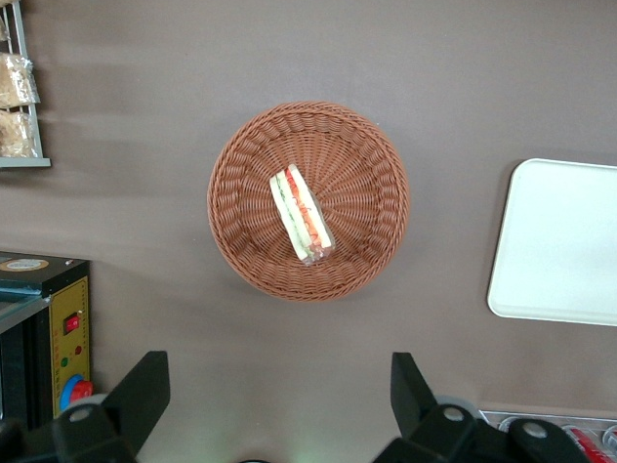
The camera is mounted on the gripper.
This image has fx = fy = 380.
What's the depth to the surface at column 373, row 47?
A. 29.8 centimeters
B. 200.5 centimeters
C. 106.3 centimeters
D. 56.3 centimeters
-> D
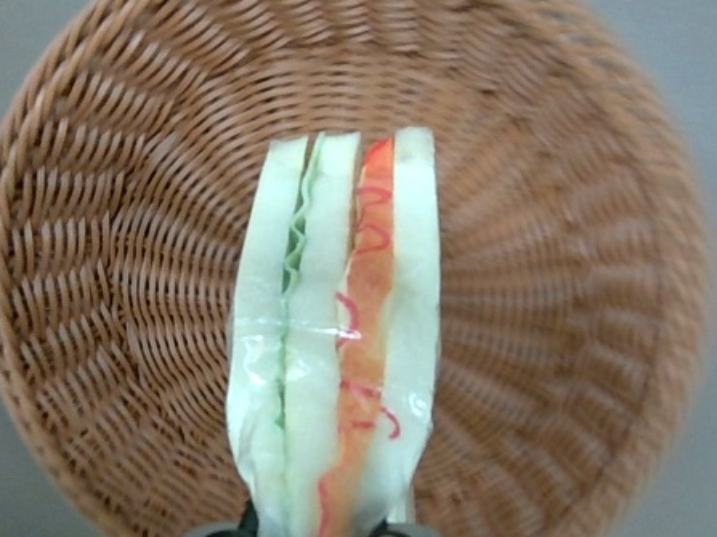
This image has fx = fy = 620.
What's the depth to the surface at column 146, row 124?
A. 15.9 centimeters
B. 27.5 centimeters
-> B
